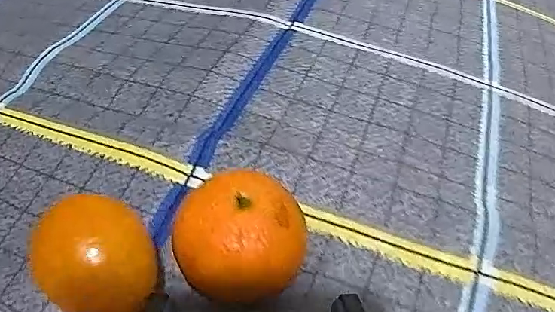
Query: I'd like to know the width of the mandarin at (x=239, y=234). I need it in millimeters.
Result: 36 mm
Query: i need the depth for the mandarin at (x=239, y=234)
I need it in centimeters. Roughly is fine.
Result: 12 cm
